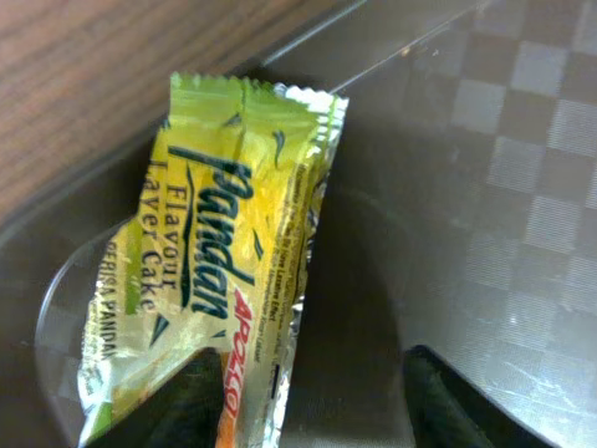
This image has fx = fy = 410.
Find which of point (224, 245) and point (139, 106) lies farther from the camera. Point (139, 106).
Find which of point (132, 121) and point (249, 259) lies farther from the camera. Point (132, 121).
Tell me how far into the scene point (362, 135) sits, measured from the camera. Roughly 106 millimeters.
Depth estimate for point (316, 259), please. Roughly 106 millimeters.
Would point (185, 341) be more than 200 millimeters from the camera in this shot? No.
